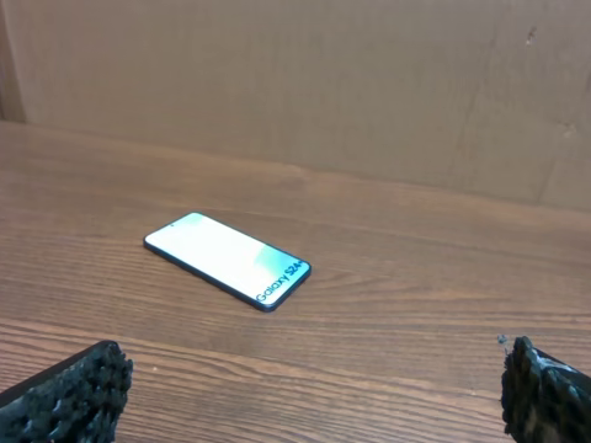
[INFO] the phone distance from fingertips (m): 0.300
